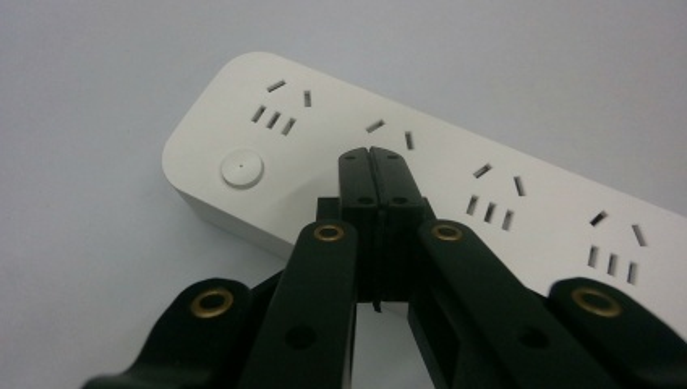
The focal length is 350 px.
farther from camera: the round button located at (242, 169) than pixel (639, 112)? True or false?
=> false
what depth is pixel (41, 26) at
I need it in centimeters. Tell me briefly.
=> Pixel (41, 26) is at a depth of 19 cm.
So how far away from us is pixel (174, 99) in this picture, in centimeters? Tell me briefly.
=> From where the picture was taken, pixel (174, 99) is about 17 cm away.
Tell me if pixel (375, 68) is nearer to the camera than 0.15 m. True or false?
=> false
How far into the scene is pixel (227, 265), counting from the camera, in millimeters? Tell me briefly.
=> The depth of pixel (227, 265) is 142 mm.
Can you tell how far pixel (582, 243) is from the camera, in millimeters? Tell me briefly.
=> Pixel (582, 243) lies at roughly 119 mm from the camera.
